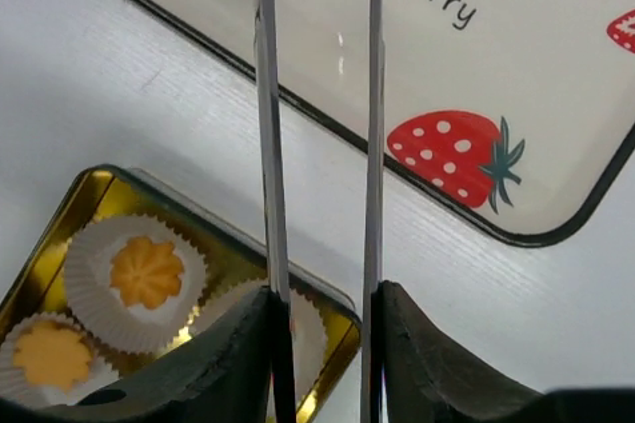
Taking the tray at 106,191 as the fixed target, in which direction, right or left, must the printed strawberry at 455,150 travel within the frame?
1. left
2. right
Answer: 1. left
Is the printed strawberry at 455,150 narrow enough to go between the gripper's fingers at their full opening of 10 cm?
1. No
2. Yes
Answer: 2. Yes
